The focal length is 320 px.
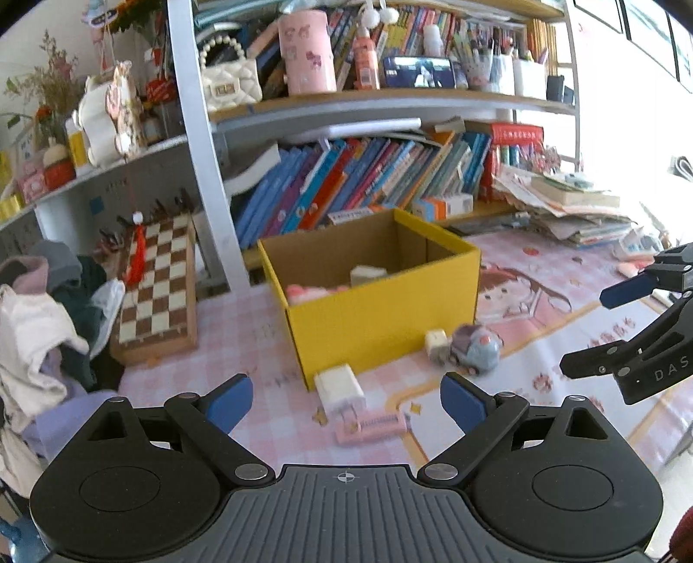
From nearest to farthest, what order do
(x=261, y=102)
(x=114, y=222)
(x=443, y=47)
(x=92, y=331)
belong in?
(x=92, y=331) < (x=261, y=102) < (x=443, y=47) < (x=114, y=222)

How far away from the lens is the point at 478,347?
0.338 m

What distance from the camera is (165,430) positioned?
7.9 centimetres

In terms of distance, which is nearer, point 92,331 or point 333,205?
point 92,331

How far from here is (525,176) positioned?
26.98 inches

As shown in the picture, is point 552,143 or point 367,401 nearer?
point 367,401

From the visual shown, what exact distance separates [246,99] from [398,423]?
20.96 inches

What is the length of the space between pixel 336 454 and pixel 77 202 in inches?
33.31

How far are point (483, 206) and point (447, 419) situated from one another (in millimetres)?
606

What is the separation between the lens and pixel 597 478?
45 millimetres

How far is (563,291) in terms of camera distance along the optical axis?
1.519ft

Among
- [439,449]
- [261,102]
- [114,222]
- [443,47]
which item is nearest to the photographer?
[439,449]

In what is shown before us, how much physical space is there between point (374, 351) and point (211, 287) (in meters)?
0.438

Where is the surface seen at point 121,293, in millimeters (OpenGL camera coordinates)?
(-376, 9, -441)

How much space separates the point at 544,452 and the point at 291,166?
0.639 m

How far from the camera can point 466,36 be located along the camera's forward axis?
495 mm

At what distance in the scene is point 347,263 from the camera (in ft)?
1.771

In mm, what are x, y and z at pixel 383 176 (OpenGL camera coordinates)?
(78, 263, -660)

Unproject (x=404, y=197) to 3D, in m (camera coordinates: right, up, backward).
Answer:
(0.129, 0.228, -0.698)

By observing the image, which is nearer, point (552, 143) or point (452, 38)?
point (452, 38)

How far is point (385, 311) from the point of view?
0.345 m

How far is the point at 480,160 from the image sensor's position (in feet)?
2.311

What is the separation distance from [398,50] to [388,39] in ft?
0.111
